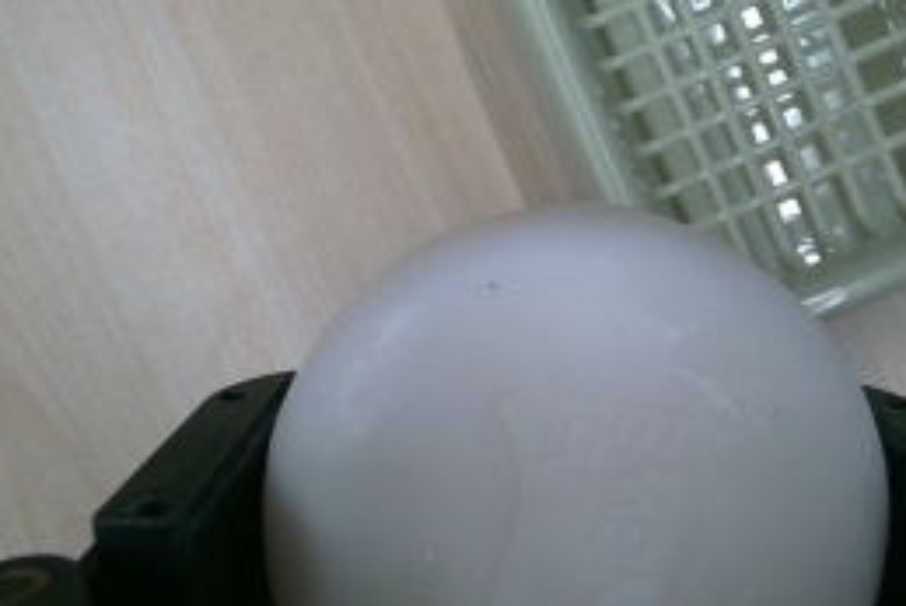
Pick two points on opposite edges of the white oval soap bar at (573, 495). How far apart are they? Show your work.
Real size ≈ 6.1 cm
Endpoints: (267, 495), (883, 495)
Size in the image = 883 - 267 = 616 px
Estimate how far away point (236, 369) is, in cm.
18.7
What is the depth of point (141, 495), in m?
0.069
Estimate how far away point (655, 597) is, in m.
0.066
